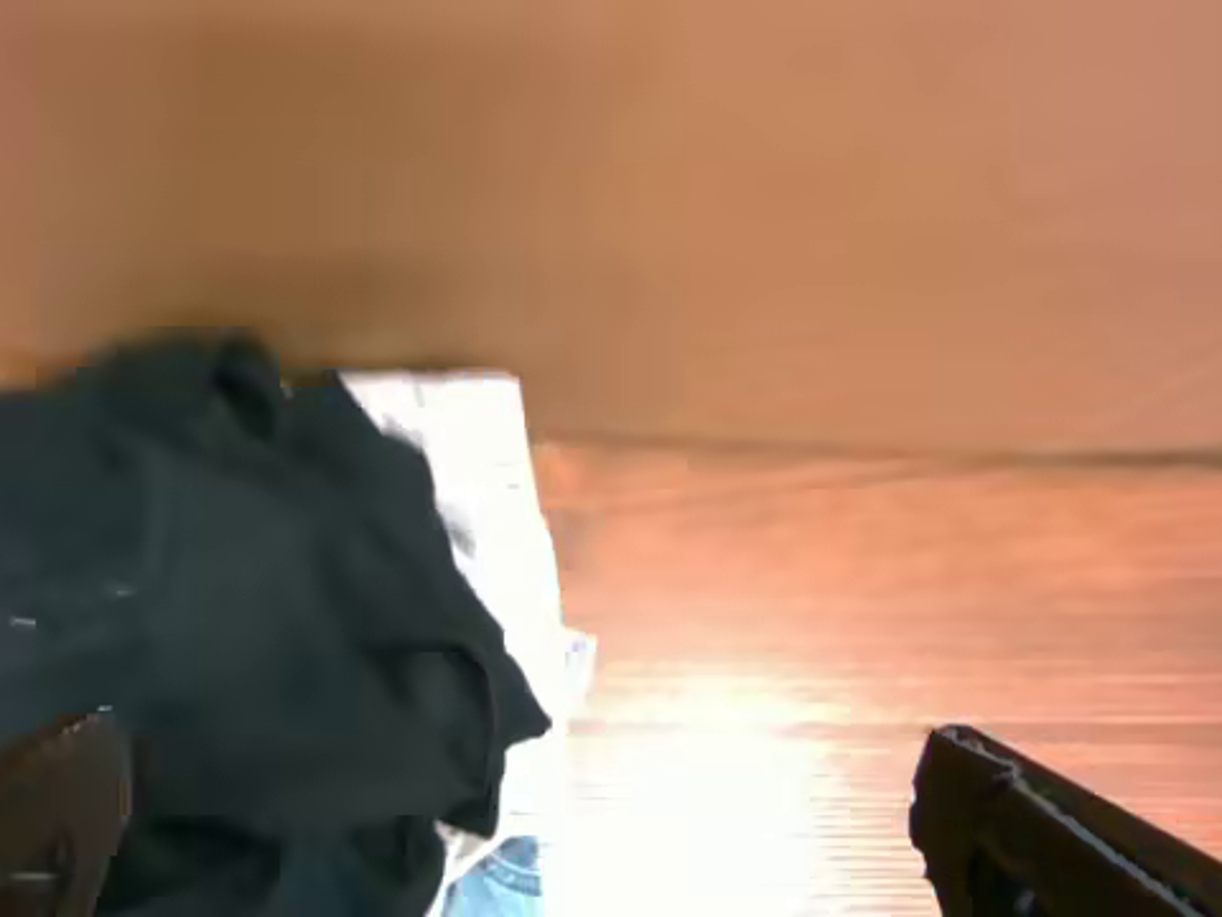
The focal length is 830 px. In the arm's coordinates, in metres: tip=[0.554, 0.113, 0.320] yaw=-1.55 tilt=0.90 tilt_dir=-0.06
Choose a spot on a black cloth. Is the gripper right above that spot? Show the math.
Black cloth: pixel (194, 576)
Going straight down, the gripper lands at: (459, 820)
Gap right in the picture ≈ -0.097 m
Gap up in the picture ≈ 0.076 m
Picture right, in the arm's axes = (cos(yaw), sin(yaw)) = (cos(-1.55), sin(-1.55)) = (0.021, -1.000)
Picture up, in the arm's axes = (-sin(yaw), cos(yaw)) = (1.000, 0.021)
Move = gap right × picture right + gap up × picture up = -0.097 × (0.021, -1.000) + 0.076 × (1.000, 0.021) = (0.074, 0.099) m
Target = tip + move = (0.554, 0.113) + (0.074, 0.099) = (0.628, 0.212) m
Length of the move = √(0.074² + 0.099²) = 0.124 m
Lined up (within 0.02 m)? 0.124 ≥ 0.02, so no
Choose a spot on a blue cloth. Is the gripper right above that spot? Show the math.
Blue cloth: pixel (510, 862)
Going straight down, the gripper lands at: (459, 820)
Gap right in the picture ≈ 0.024 m
Gap up in the picture ≈ -0.014 m
Picture right, in the arm's axes = (cos(yaw), sin(yaw)) = (cos(-1.55), sin(-1.55)) = (0.021, -1.000)
Picture up, in the arm's axes = (-sin(yaw), cos(yaw)) = (1.000, 0.021)
Move = gap right × picture right + gap up × picture up = 0.024 × (0.021, -1.000) + (-0.014) × (1.000, 0.021) = (-0.013, -0.024) m
Target = tip + move = (0.554, 0.113) + (-0.013, -0.024) = (0.541, 0.089) m
Length of the move = √((-0.013)² + (-0.024)²) = 0.027 m
Lined up (within 0.02 m)? 0.027 ≥ 0.02, so no
